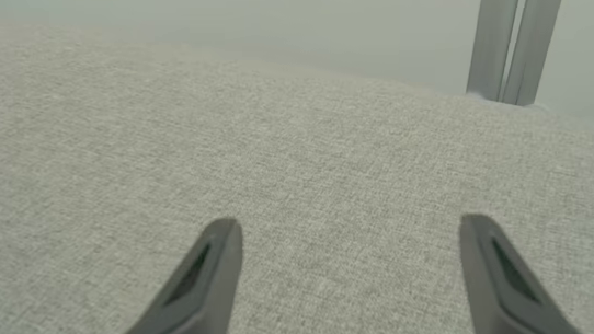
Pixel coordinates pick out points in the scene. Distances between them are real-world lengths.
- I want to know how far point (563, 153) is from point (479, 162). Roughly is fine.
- 0.05 m
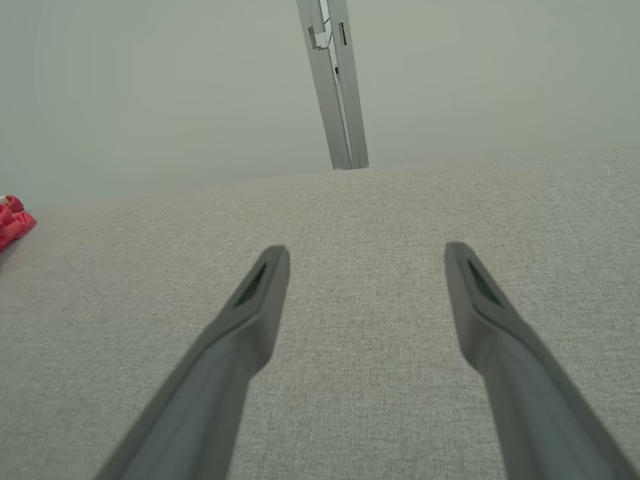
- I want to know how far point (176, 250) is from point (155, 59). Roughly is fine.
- 0.53 m
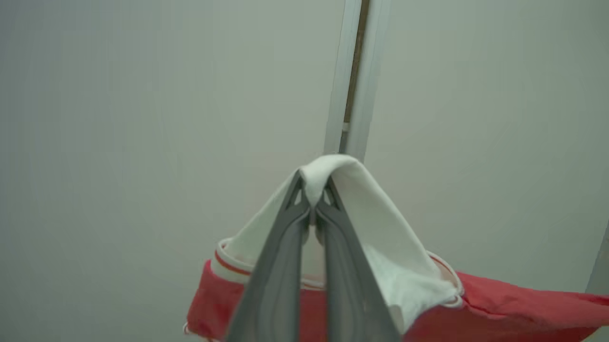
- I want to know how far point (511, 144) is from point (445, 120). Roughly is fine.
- 0.19 m
